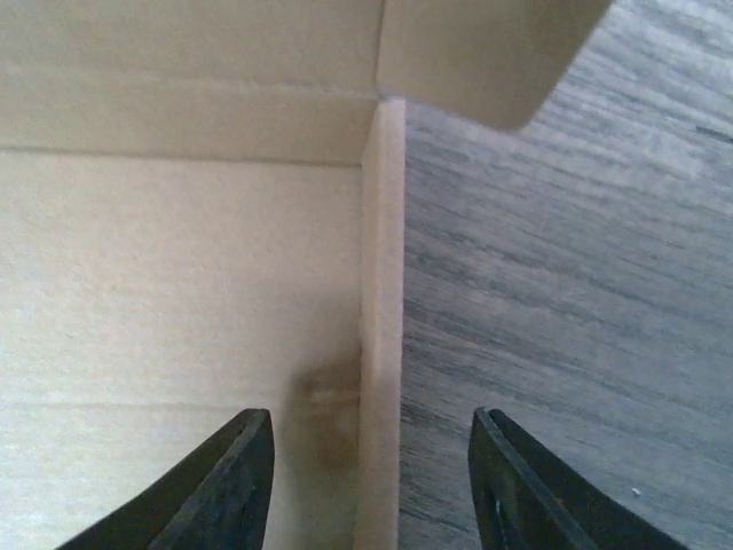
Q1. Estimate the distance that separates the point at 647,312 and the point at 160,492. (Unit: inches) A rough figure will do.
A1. about 5 inches

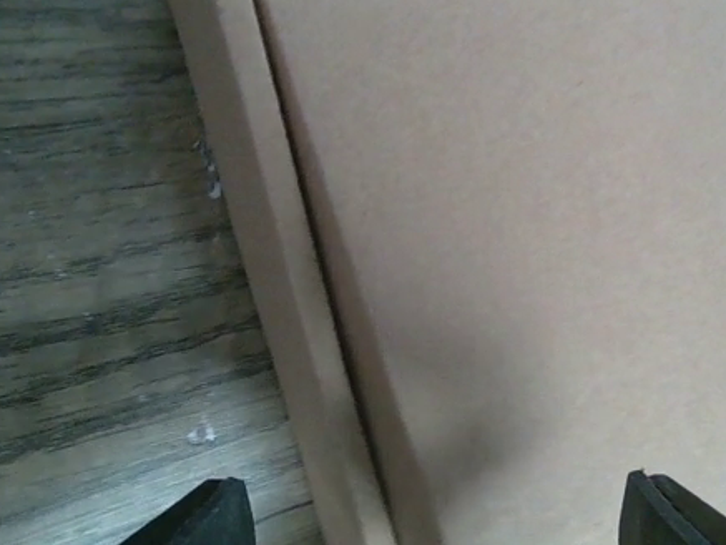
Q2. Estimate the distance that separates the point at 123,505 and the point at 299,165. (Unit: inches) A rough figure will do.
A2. about 3 inches

